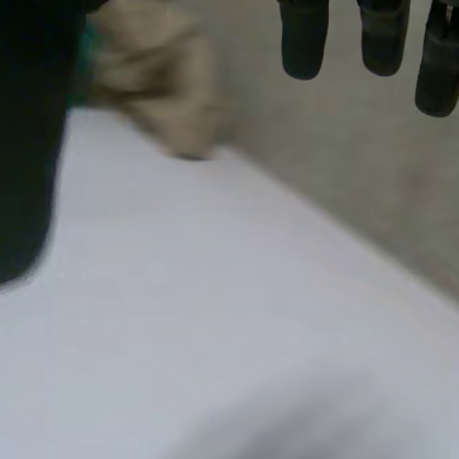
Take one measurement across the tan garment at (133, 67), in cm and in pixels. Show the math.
Real size ~ 16.9 cm
Opposite edges: (87, 67), (214, 67)
Size in the image = 214 - 87 = 127 px
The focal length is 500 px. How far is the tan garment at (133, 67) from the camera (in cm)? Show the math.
Distance = focal length * real size / size in the image = 500 * 16.9 / 127 = 66.5 cm
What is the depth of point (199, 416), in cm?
28.1
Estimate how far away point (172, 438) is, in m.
0.261
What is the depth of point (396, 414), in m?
0.362
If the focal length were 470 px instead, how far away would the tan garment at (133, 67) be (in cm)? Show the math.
Distance = focal length * real size / size in the image = 470 * 16.9 / 127 = 62.5 cm
